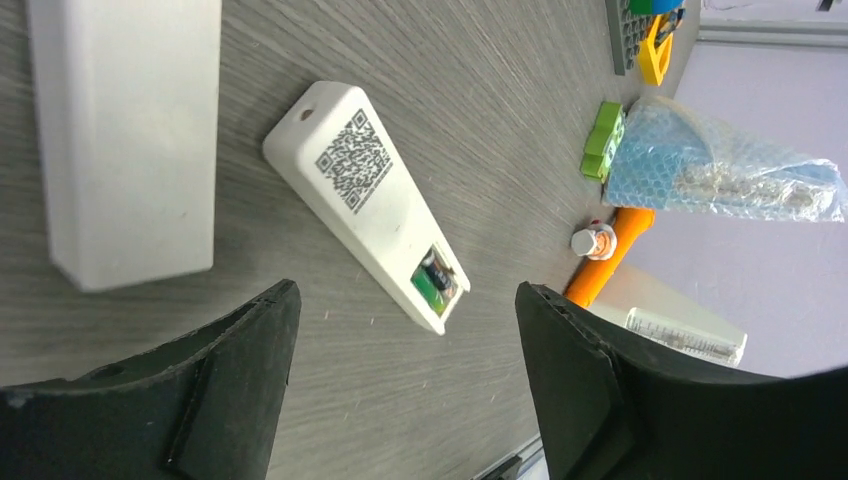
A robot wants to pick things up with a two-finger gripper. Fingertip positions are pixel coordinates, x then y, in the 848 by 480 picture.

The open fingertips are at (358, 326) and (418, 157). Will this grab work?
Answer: Yes

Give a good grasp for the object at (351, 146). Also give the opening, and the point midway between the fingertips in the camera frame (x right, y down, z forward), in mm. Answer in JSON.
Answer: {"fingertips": [[315, 297], [430, 171]], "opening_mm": 83, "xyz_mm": [-20, -6, 194]}

